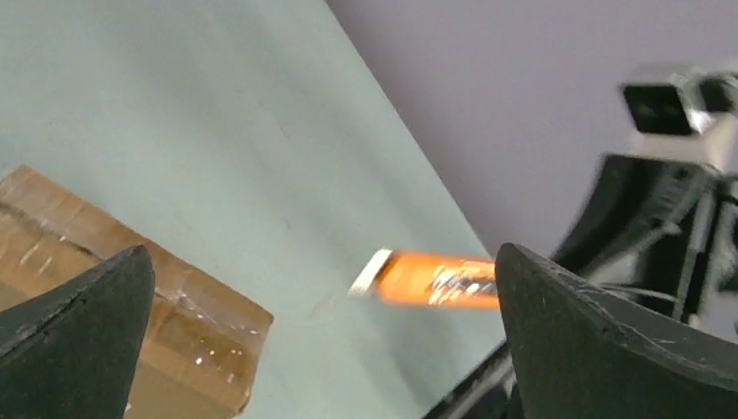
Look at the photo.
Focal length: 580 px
Q: The surface at (227, 279) from the surface at (300, 117), distance?
Options: 41.6 centimeters | 18.2 centimeters | 27.5 centimeters
A: 27.5 centimeters
Q: Is the surface at (570, 6) nearer the camera than the surface at (227, 279), or is it the reverse?
Options: the surface at (570, 6) | the surface at (227, 279)
A: the surface at (227, 279)
Q: I want to know how far the surface at (207, 75) is from the camera.
Options: 116.1 centimeters | 191.9 centimeters | 317.1 centimeters | 70.3 centimeters
A: 70.3 centimeters
Q: Say which is more distant from the camera: the surface at (695, 415) or the surface at (360, 192).
Options: the surface at (695, 415) | the surface at (360, 192)
A: the surface at (360, 192)
Q: How far is the surface at (294, 52) from where the picture was taken?
Options: 39.2 centimeters | 18.5 centimeters | 83.0 centimeters
A: 83.0 centimeters
Q: How far into the scene is the surface at (300, 117), counting from the camera?
Options: 52.2 centimeters | 77.3 centimeters
A: 77.3 centimeters
Q: Can you estimate how far the surface at (570, 6) is from the surface at (695, 415)?
Options: 79.8 centimeters | 380.9 centimeters | 36.6 centimeters | 174.4 centimeters
A: 79.8 centimeters
